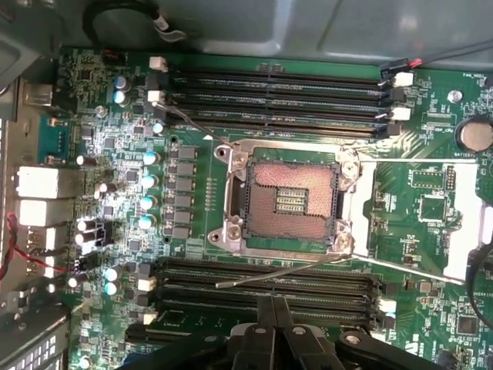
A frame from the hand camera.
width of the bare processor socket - 5.7 cm.
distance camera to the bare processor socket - 19.9 cm.
